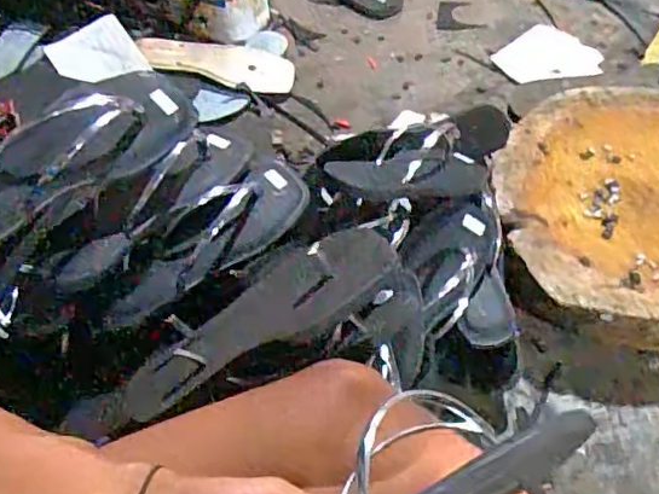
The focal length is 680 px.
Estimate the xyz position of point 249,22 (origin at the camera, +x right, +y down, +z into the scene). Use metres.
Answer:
(-0.134, -0.378, 1.117)

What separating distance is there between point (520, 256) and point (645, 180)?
0.22 meters

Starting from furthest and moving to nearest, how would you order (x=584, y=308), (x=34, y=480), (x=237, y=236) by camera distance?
(x=584, y=308), (x=237, y=236), (x=34, y=480)

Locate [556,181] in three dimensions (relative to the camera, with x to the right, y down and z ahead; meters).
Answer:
(0.273, -0.079, 0.822)

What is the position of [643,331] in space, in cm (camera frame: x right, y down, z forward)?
(32.1, 8.6, 70.8)

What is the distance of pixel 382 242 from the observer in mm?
645

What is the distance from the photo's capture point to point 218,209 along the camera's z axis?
2.028 ft

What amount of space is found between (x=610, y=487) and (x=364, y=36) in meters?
0.79

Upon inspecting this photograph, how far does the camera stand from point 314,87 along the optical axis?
108.6cm

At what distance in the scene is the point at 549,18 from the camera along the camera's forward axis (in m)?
1.15

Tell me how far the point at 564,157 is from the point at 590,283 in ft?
0.64

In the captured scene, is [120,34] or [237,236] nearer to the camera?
[237,236]

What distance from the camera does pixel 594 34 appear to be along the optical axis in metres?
1.16

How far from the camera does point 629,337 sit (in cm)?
71.6

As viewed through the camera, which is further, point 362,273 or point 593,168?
point 593,168

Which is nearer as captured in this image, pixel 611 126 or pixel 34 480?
pixel 34 480

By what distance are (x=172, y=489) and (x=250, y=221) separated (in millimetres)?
307

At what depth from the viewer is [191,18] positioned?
3.815 ft

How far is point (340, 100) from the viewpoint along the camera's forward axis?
3.526 feet

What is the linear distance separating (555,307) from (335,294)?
0.24m

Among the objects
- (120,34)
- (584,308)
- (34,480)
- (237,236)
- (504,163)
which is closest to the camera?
(34,480)

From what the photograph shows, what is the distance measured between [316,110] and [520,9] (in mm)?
419

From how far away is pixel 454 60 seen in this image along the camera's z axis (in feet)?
3.66
